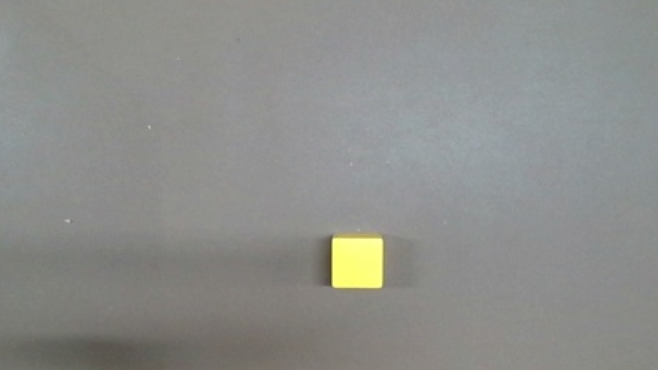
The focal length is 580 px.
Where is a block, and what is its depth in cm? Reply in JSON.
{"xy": [357, 252], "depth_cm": 57.1}
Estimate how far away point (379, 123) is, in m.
0.59
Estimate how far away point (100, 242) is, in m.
0.62
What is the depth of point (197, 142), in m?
0.60
